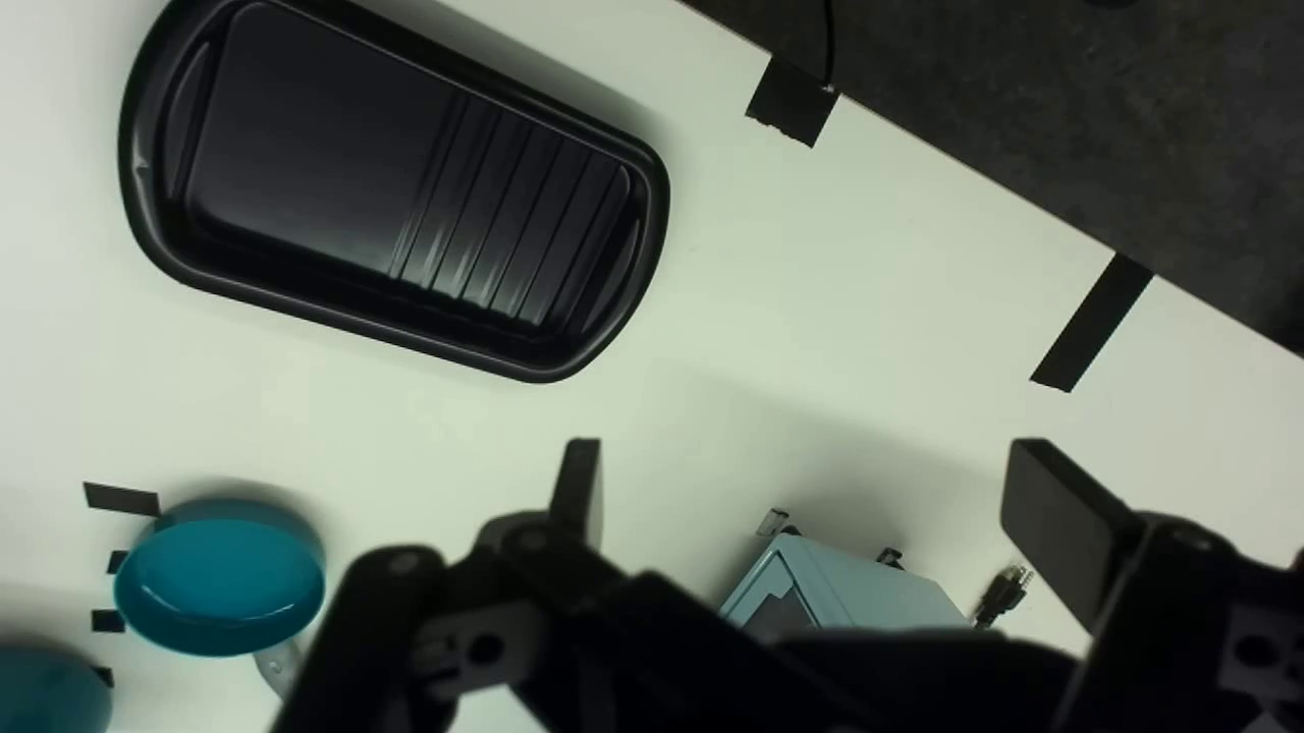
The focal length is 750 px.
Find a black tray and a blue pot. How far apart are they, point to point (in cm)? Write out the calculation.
Black tray: pixel (406, 183), depth ≈ 39.6 cm
Blue pot: pixel (47, 692), depth ≈ 44.9 cm
Offset across the image ≈ 37.5 cm
Depth offset = 44.9 - 39.6 = 5.3 cm
Total distance = √(offset across the image² + depth offset²) = √(37.5² + 5.3²) = 37.9 cm
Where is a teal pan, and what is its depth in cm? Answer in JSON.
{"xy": [218, 585], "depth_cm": 47.8}
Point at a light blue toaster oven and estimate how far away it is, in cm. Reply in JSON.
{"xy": [867, 585], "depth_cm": 58.0}
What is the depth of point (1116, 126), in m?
1.452
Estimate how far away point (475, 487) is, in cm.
50.4
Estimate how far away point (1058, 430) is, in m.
0.639
